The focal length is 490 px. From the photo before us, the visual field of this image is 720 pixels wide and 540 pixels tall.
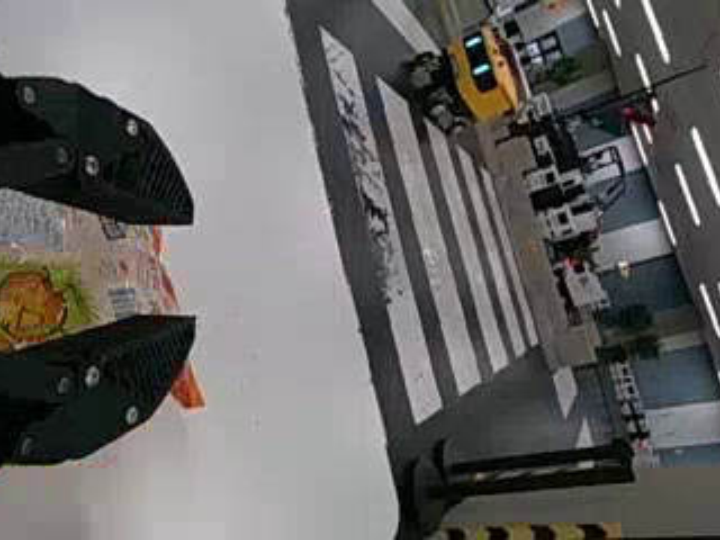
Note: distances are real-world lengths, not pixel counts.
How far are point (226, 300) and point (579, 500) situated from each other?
7.977ft

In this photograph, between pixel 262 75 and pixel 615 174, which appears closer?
pixel 262 75

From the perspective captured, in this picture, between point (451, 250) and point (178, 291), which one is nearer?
point (178, 291)

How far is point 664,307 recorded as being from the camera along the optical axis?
529.94 inches

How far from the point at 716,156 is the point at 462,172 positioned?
14.118 feet

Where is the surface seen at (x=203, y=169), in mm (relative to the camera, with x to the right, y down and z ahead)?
(-144, -92, 446)

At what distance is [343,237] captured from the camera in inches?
91.33

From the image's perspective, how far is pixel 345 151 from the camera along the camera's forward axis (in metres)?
2.613

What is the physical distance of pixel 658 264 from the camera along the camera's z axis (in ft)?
44.682

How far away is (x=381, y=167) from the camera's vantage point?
302.0cm

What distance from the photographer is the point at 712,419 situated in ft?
41.597

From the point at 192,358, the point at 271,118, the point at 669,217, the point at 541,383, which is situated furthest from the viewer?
the point at 669,217

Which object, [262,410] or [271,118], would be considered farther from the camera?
[271,118]

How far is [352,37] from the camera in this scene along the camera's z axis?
3.229m

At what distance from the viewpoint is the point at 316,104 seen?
2.466m

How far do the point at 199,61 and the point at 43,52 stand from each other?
172 mm

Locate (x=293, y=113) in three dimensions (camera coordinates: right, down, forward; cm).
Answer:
(-8.6, -20.1, 62.5)

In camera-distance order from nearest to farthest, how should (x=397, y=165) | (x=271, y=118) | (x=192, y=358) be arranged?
(x=192, y=358) < (x=271, y=118) < (x=397, y=165)

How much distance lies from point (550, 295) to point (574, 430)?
185.1cm

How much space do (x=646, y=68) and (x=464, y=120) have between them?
259.76 inches

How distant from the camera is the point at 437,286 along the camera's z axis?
3.305 metres

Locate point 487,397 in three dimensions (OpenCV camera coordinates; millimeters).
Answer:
(924, 929, 3590)

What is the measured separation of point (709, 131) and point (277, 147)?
7978 mm
